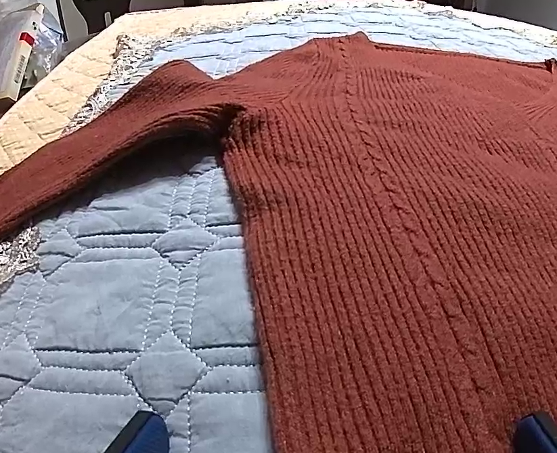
**Question:** Given 9.1 centimetres, is the rust-red ribbed sweater seen at (x=482, y=248) nearer the camera than that?
(a) Yes
(b) No
**Answer:** b

**Question:** I'm trying to figure out how much farther back the point at (x=206, y=21) is than the point at (x=42, y=185). Any idea?
(a) 31 centimetres
(b) 22 centimetres
**Answer:** a

**Question:** Compute the depth of the blue quilted cover seen at (x=103, y=315) in camera coordinates.
(a) 14 centimetres
(b) 36 centimetres
(c) 22 centimetres
**Answer:** a

**Question:** Need depth of the point at (x=340, y=26) from the camera.
(a) 23 centimetres
(b) 43 centimetres
(c) 13 centimetres
**Answer:** b

**Question:** Need depth of the point at (x=231, y=45) from the camera.
(a) 54 centimetres
(b) 38 centimetres
**Answer:** b

**Question:** Find the real distance, not the image one, between the rust-red ribbed sweater seen at (x=482, y=248) and the blue quilted cover seen at (x=103, y=315).
(a) 14 centimetres
(b) 27 centimetres
**Answer:** a

**Question:** the depth at the point at (x=404, y=431)?
(a) 9 centimetres
(b) 6 centimetres
(c) 3 centimetres
(d) 15 centimetres
**Answer:** a

**Question:** How much distance separates the camera from the point at (x=275, y=9)?
(a) 113 centimetres
(b) 247 centimetres
(c) 542 centimetres
(d) 51 centimetres
**Answer:** d

